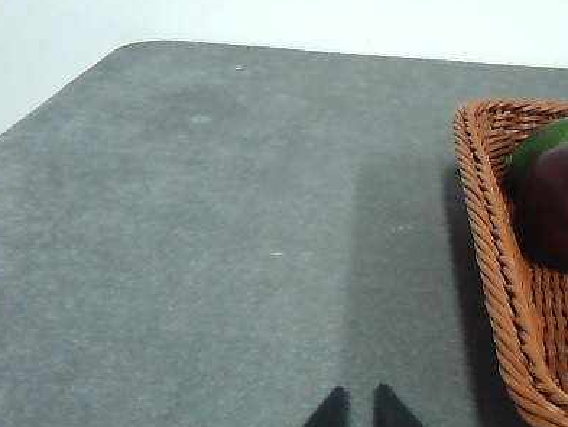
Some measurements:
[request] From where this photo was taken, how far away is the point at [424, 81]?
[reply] I'd say 64.1 cm.
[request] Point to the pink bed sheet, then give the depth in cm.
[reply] I don't see a pink bed sheet.
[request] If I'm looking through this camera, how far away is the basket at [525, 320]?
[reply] The basket at [525, 320] sits about 22.4 cm away.
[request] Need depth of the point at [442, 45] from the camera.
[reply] 69.4 cm from the camera.
